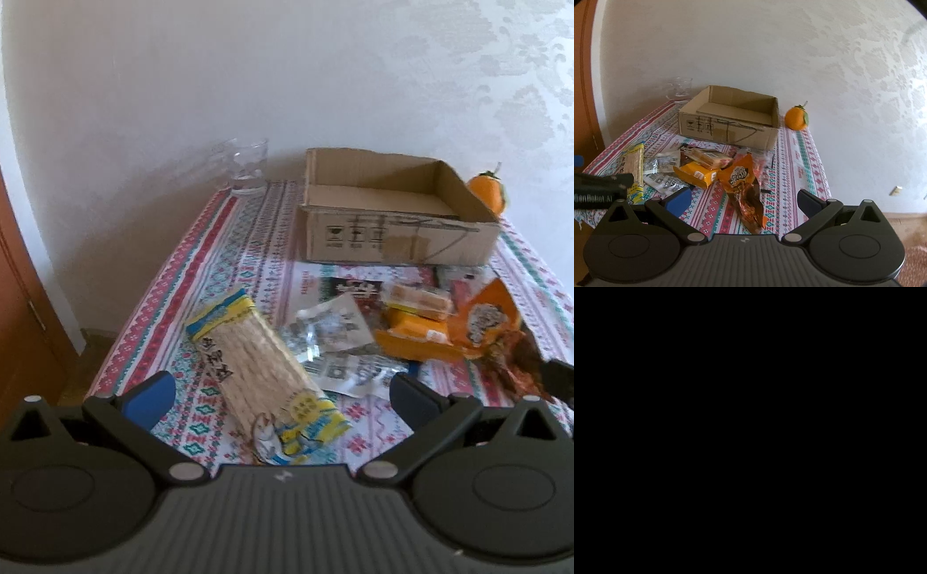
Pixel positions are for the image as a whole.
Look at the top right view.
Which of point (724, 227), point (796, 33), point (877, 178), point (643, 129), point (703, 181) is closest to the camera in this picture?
point (724, 227)

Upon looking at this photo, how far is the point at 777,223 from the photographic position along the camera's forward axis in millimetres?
255

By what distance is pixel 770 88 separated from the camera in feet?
1.879

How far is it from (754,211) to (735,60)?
1.679 feet

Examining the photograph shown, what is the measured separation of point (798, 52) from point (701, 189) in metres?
0.533

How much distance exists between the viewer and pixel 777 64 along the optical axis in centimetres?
51.9

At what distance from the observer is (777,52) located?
0.494m

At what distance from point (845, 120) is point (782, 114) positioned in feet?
0.907

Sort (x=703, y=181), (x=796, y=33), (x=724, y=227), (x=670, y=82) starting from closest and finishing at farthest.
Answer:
1. (x=724, y=227)
2. (x=703, y=181)
3. (x=796, y=33)
4. (x=670, y=82)

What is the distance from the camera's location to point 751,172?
277mm

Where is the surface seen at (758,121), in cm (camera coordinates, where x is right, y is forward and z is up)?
(4.2, 52.8, 9.6)

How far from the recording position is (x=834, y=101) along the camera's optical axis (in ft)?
1.820

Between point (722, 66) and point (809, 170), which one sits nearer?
point (809, 170)

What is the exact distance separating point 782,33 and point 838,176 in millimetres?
709

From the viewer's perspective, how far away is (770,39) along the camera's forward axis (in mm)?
471

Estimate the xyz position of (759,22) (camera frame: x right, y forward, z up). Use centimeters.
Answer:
(5.1, 43.8, 44.6)

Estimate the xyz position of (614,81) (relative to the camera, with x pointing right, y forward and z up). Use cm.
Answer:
(-70.1, 61.1, 37.4)

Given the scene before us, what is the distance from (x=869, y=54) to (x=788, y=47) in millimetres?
333

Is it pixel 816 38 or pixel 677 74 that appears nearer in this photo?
pixel 816 38

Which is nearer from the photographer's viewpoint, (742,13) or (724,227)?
(724,227)

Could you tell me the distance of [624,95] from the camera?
65.5 centimetres

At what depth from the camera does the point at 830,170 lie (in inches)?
28.95

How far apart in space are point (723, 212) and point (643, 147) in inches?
8.83
